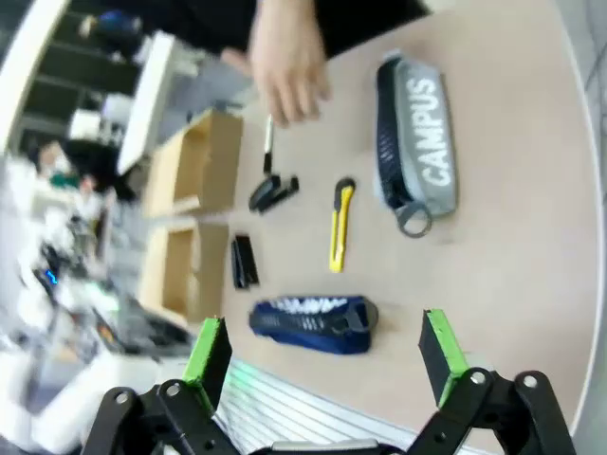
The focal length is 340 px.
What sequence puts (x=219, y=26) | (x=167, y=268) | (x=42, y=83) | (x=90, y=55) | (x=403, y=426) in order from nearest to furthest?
(x=403, y=426), (x=219, y=26), (x=167, y=268), (x=42, y=83), (x=90, y=55)

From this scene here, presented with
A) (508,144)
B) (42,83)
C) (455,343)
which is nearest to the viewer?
(455,343)

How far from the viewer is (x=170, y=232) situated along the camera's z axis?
2.878ft

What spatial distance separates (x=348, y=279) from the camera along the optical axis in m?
0.507

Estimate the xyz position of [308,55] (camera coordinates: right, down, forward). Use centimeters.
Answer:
(0.6, -20.8, 36.5)

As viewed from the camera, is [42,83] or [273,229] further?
[42,83]

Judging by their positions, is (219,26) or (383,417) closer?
(383,417)

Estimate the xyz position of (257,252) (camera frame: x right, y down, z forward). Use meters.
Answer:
(-0.093, 0.036, 0.692)

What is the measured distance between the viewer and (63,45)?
430.4cm

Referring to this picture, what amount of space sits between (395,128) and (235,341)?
547 millimetres

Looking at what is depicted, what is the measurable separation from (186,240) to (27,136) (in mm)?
5700

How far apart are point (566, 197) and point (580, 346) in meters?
0.156

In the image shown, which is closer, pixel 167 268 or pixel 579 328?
pixel 579 328

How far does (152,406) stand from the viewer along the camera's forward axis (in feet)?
0.284

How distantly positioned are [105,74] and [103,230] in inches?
181.70

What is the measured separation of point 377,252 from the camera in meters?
0.473

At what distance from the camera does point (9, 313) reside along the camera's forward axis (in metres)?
4.056

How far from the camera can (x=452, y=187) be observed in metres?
0.384

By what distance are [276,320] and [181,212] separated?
0.470m

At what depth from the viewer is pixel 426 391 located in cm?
38.3

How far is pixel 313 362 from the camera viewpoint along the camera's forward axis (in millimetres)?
531

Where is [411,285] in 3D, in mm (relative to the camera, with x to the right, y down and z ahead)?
(138, 66, 427)

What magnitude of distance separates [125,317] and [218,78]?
8.272 feet
